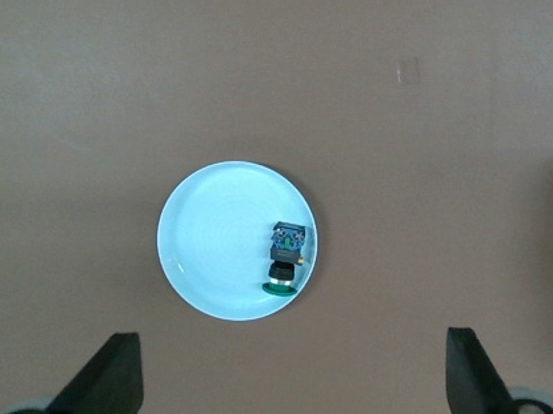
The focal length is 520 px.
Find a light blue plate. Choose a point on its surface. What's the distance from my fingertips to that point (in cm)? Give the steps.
Where the fingertips would meet: pixel (297, 339), depth ≈ 16.4 cm
Light blue plate: pixel (220, 217), depth ≈ 60.1 cm
Forward = object depth - fingertip depth = 60.1 - 16.4 = 43.7 cm
Right of the fingertips ≈ -11.7 cm
Down from the fingertips ≈ 2.3 cm
Straight-line distance = √(forward² + right² + down²) = √(43.7² + (-11.7)² + 2.3²) = 45.3 cm
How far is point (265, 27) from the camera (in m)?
0.591
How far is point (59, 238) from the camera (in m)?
0.617
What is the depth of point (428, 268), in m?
0.594
